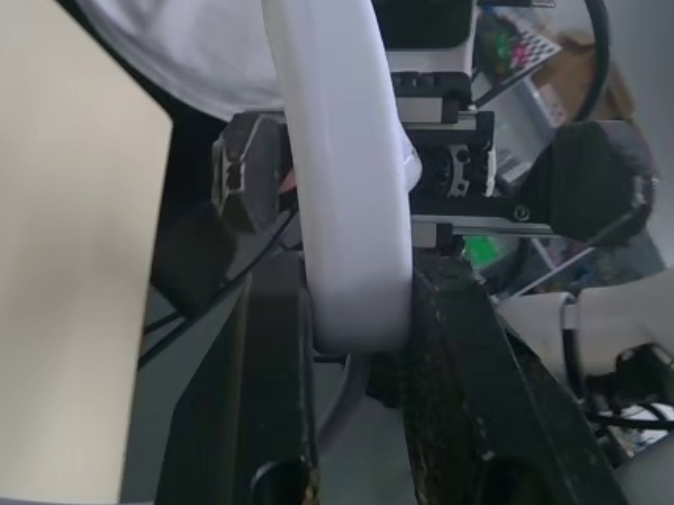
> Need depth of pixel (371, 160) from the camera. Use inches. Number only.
3.2
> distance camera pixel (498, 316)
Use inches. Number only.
3.0
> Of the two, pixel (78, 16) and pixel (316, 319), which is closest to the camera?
pixel (316, 319)
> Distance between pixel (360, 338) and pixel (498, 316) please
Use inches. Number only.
0.7
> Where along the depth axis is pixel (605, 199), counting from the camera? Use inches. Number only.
6.0
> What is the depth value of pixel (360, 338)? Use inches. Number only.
3.3
